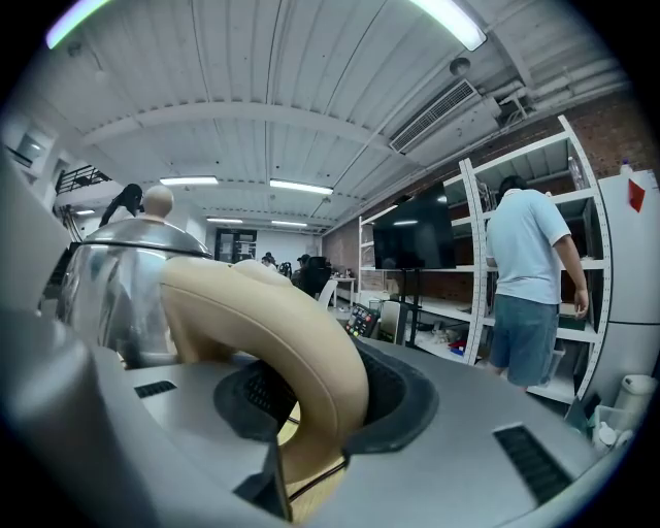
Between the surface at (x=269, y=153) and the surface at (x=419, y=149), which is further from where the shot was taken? surface at (x=269, y=153)
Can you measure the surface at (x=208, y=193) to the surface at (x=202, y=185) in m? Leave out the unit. 0.57
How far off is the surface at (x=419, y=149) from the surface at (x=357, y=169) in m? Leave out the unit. 1.29
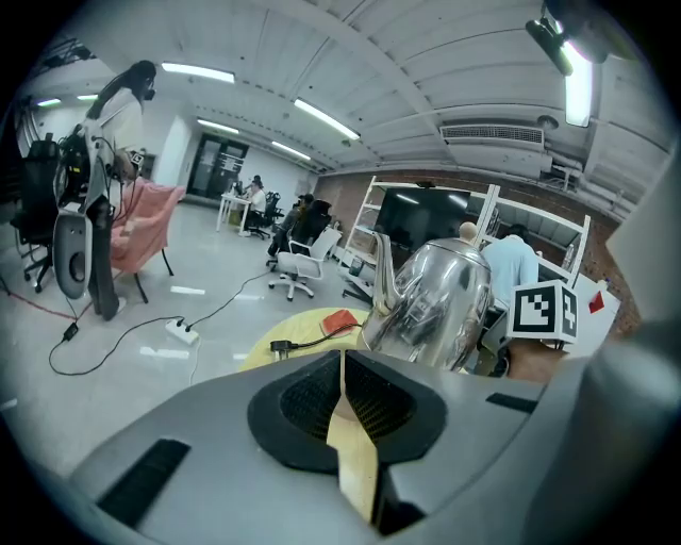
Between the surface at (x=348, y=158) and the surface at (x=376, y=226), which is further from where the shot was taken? surface at (x=348, y=158)
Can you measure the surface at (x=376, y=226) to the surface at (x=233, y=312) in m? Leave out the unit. 2.06
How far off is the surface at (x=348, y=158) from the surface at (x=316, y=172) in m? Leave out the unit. 1.35
